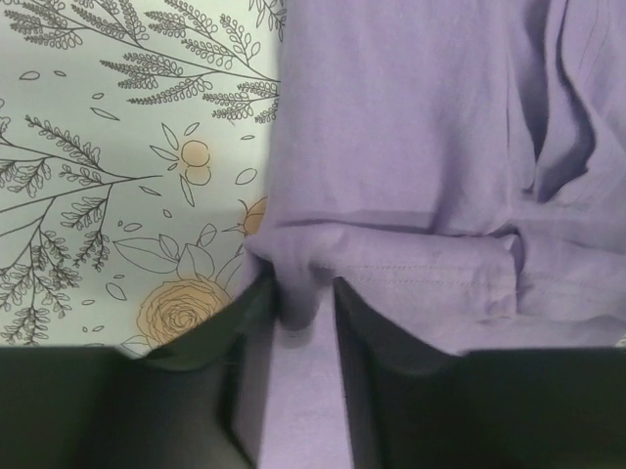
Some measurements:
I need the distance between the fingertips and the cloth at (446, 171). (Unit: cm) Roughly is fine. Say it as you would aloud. eight centimetres
